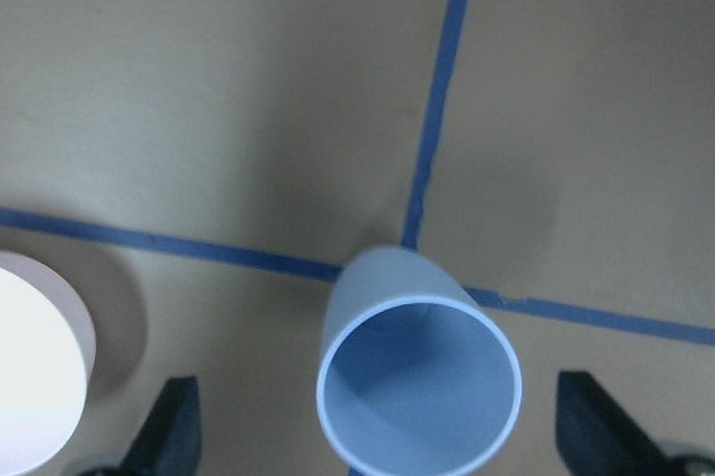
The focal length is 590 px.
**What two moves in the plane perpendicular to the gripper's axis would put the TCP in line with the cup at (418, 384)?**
You'd move 3.5 cm to the right and 7.0 cm down.

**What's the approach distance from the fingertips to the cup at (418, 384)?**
Around 14.3 cm to go.

